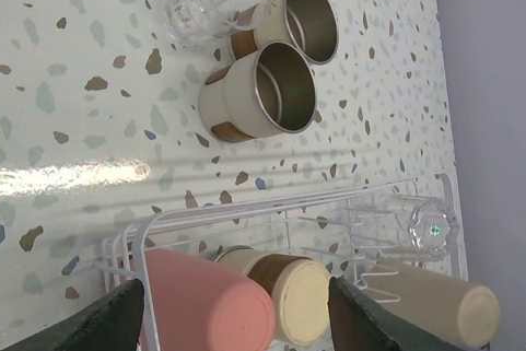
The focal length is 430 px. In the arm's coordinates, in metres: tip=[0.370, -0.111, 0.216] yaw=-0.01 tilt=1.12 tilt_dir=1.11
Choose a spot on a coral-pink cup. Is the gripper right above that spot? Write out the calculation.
Coral-pink cup: pixel (205, 319)
Where the gripper would land: (52, 268)
Gap right in the picture ≈ 0.044 m
Gap up in the picture ≈ -0.026 m
Picture right, in the arm's axes = (cos(yaw), sin(yaw)) = (cos(-0.01), sin(-0.01)) = (1.000, -0.010)
Picture up, in the arm's axes = (-sin(yaw), cos(yaw)) = (0.010, 1.000)
Move = gap right · picture right + gap up · picture up = 0.044 · (1.000, -0.010) + (-0.026) · (0.010, 1.000) = (0.044, -0.026) m
Goal = tip + move = (0.370, -0.111) + (0.044, -0.026) = (0.414, -0.137) m
Length of the move = √(0.044² + (-0.026)²) = 0.051 m
Lined up (within 0.02 m)? 0.051 ≥ 0.02, so no
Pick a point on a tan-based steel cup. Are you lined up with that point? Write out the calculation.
Tan-based steel cup: pixel (287, 292)
Where the gripper would land: (52, 268)
Gap right in the picture ≈ 0.126 m
Gap up in the picture ≈ -0.016 m
Picture right, in the arm's axes = (cos(yaw), sin(yaw)) = (cos(-0.01), sin(-0.01)) = (1.000, -0.010)
Picture up, in the arm's axes = (-sin(yaw), cos(yaw)) = (0.010, 1.000)
Move = gap right · picture right + gap up · picture up = 0.126 · (1.000, -0.010) + (-0.016) · (0.010, 1.000) = (0.126, -0.017) m
Goal = tip + move = (0.370, -0.111) + (0.126, -0.017) = (0.496, -0.128) m
Length of the move = √(0.126² + (-0.017)²) = 0.127 m
Lined up (within 0.02 m)? 0.127 ≥ 0.02, so no
